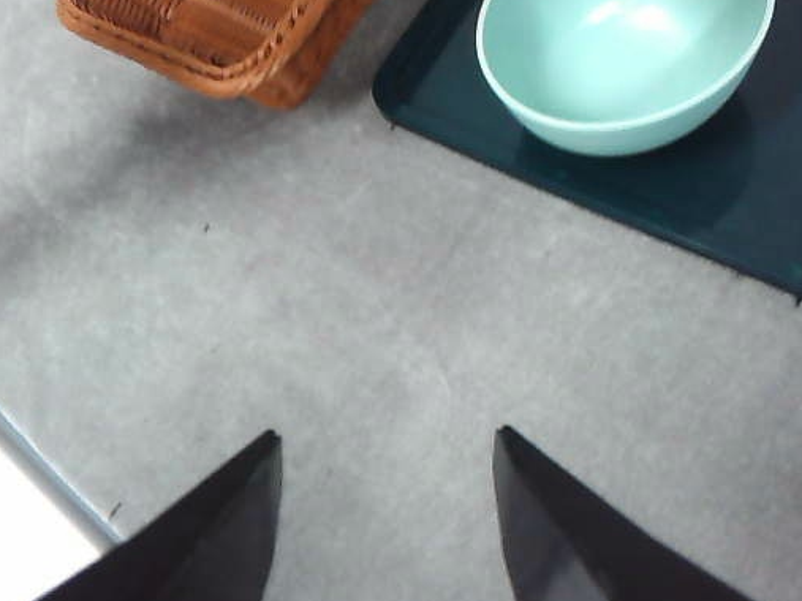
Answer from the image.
Q1. What direction, left or right, puts the gripper in line with the basket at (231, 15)?
A1. Left

Q2. How far does the bowl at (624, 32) sit to either side of the jaws? [centimeters] Round it.
A2. Right by 12 cm

Q3. In the hand cam, gripper up or down to aim squarely at the basket?
A3. Up

Q4. The bowl — how far ahead of the fingertips along the approach axis? [centimeters] Round it.
A4. 27 cm

